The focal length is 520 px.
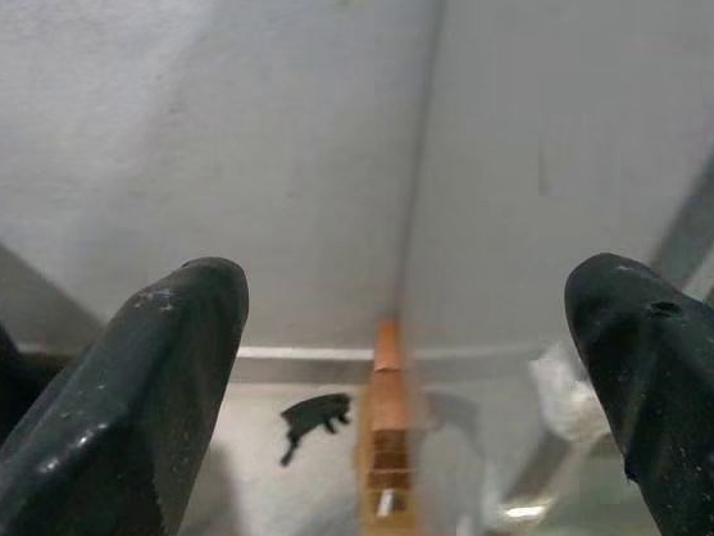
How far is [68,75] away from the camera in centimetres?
55.8

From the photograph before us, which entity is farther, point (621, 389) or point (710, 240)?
point (710, 240)

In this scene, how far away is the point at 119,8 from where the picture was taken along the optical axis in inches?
20.16

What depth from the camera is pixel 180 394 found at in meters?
0.070

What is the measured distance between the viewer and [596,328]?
0.088 m

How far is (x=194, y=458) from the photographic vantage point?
3.12 inches

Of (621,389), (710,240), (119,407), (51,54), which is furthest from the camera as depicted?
(51,54)

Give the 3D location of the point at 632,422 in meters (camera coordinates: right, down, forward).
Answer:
(0.043, 0.024, 0.079)

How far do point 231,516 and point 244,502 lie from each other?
0.026 meters

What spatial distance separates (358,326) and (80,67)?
521 millimetres

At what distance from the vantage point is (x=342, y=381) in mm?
936

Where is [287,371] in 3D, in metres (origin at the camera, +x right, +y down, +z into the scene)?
(-0.120, 0.179, 0.913)

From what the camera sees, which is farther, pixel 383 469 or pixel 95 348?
pixel 383 469

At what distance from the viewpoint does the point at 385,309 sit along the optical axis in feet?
2.718

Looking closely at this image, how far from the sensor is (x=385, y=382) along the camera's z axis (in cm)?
74.8

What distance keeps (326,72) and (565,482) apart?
0.452 metres

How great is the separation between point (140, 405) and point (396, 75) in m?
0.547

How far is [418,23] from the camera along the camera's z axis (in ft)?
1.696

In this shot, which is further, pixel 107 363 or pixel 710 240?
pixel 710 240

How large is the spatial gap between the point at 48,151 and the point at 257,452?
53.4 cm

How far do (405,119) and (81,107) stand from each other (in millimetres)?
360

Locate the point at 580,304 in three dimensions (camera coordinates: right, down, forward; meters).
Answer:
(0.041, 0.007, 0.095)

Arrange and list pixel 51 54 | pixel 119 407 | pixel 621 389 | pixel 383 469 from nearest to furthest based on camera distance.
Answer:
pixel 119 407, pixel 621 389, pixel 51 54, pixel 383 469
